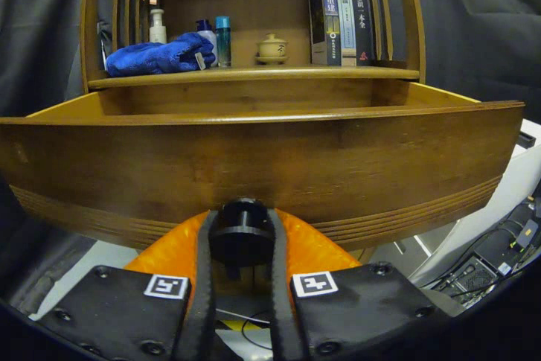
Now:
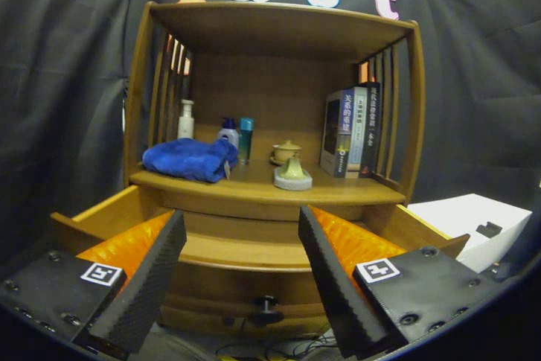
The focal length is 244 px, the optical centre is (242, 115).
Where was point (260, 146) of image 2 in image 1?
[242, 48]
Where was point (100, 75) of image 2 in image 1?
[73, 23]
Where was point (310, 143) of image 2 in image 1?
[298, 40]
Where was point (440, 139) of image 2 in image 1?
[440, 56]
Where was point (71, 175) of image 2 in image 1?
hidden
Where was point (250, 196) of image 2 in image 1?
[225, 74]
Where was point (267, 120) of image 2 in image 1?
[246, 24]
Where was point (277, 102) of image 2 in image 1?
[255, 4]
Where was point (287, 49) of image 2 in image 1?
out of view
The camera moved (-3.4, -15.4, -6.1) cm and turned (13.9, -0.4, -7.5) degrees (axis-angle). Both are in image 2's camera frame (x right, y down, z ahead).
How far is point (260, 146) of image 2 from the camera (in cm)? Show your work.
Match in image 1: (242, 48)
Lens distortion: too large to triangulate
Depth by eye ≈ 78.7 cm
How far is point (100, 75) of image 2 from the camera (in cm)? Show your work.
Match in image 1: (73, 23)
Lens distortion: too large to triangulate
Depth by eye ≈ 109.3 cm
